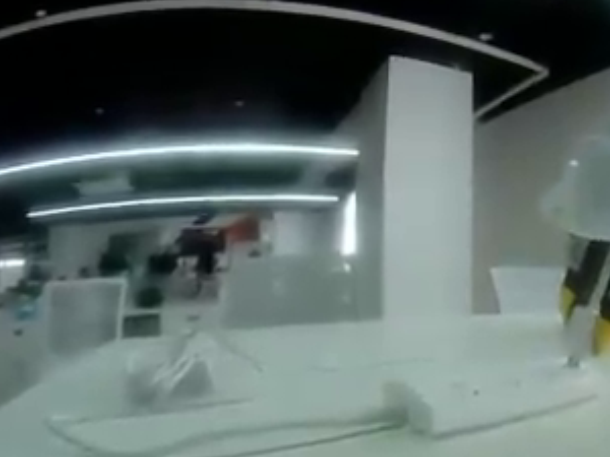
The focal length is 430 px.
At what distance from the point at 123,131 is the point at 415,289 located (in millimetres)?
3310

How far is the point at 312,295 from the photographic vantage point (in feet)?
4.491

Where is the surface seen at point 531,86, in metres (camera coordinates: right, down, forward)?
(1.706, -1.255, 3.039)

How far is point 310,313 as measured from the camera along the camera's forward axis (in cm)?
135.2

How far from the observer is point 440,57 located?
9.550 ft

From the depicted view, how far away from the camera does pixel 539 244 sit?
2895 millimetres

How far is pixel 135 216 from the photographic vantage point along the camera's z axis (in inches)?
170.71

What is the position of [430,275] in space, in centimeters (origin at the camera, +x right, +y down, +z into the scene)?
(83.6, 31.0, 278.0)

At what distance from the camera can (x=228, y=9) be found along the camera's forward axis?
8.567 ft

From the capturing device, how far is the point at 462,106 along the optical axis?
2954mm

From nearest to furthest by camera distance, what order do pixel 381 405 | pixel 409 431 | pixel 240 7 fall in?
pixel 409 431
pixel 381 405
pixel 240 7

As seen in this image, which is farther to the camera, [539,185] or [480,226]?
[480,226]

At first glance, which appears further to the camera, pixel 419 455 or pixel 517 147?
pixel 517 147

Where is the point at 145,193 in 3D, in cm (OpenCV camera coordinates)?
(-173.2, -43.7, 439.8)

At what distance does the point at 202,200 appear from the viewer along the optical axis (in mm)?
4460

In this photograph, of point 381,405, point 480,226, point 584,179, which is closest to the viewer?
point 584,179

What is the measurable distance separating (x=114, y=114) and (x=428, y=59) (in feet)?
9.291

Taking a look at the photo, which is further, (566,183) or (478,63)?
(478,63)

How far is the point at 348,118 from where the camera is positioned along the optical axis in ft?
12.347

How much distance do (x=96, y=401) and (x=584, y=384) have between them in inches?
19.89

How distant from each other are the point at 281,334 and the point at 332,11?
2172 millimetres

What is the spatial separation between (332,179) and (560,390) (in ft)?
14.340

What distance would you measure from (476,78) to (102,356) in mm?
3215
